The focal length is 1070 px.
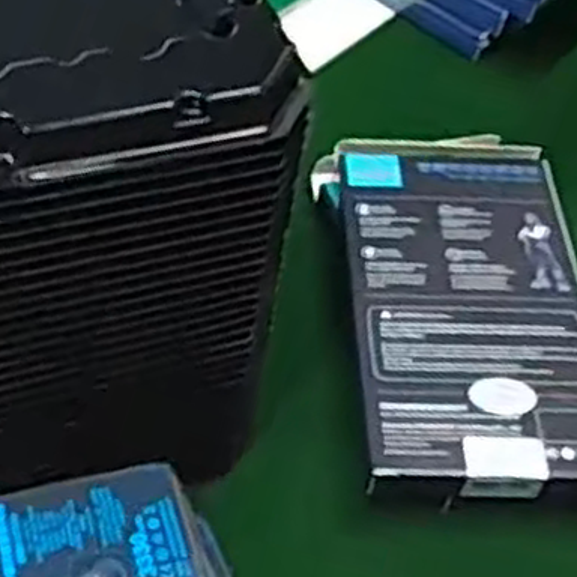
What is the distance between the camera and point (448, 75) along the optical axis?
58.9 cm

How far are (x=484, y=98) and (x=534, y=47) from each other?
0.180ft

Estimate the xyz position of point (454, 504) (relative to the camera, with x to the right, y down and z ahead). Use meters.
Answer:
(0.062, 0.081, 0.410)

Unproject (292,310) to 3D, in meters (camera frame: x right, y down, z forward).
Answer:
(0.001, 0.009, 0.461)

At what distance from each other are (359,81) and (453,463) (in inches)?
9.70

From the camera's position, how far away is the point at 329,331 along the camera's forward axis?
0.460 meters

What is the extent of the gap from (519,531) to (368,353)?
0.085m

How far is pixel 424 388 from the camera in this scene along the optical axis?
414 millimetres

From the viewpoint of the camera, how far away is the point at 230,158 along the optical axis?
29.0cm

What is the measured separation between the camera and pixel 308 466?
424 millimetres

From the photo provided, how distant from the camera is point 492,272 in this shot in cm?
45.3

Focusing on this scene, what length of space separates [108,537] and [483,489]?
0.453 ft

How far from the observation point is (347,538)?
0.406 m

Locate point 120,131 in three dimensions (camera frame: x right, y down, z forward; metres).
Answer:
(-0.043, -0.040, 0.273)

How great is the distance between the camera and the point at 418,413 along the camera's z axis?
1.335 ft

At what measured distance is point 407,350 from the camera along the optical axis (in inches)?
16.70

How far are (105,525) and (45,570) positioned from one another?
0.023m

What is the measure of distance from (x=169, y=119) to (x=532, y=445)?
0.199 metres
